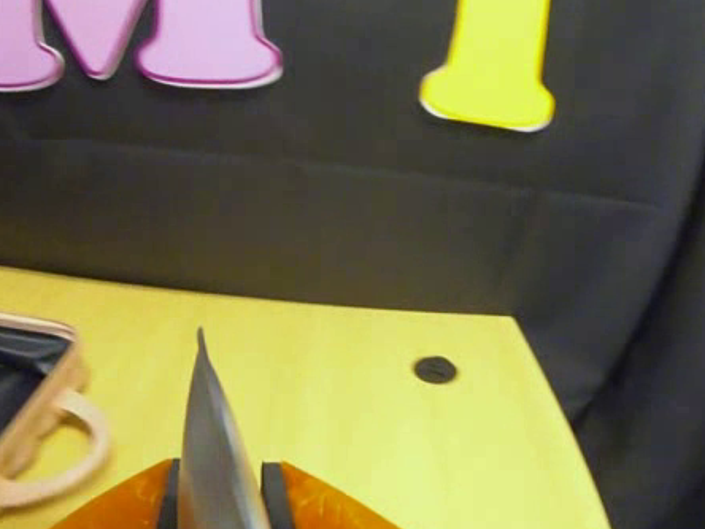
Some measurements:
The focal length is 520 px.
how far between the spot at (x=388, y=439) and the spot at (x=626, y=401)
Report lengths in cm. Roughly 48.3cm.
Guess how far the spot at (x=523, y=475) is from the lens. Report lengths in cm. About 43.0cm from the camera.
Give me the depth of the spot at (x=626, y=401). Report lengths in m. Maybe 0.713m.
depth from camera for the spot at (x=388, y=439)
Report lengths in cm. The camera is 47.0cm from the spot at (x=388, y=439).
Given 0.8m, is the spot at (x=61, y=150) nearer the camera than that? yes
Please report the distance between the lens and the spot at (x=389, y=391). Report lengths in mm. Looks like 539mm.
